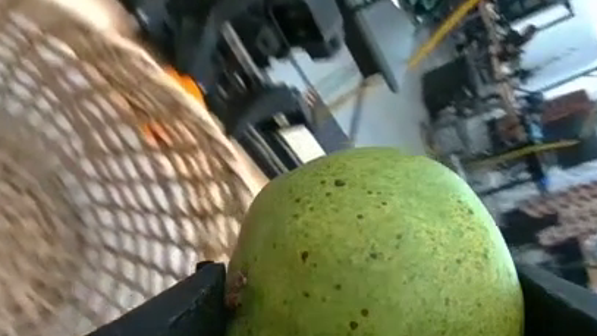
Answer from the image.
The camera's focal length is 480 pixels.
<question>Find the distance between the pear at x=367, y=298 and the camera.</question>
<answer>Around 7.7 centimetres.</answer>
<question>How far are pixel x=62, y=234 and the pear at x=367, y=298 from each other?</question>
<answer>Around 39.6 centimetres.</answer>
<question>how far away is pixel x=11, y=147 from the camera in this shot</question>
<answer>Around 40.0 centimetres.</answer>
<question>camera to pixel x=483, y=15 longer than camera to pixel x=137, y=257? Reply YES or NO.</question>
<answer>YES.</answer>
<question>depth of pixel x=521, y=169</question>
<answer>Around 451.8 centimetres.</answer>
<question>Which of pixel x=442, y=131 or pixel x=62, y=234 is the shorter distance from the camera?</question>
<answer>Pixel x=62, y=234.</answer>
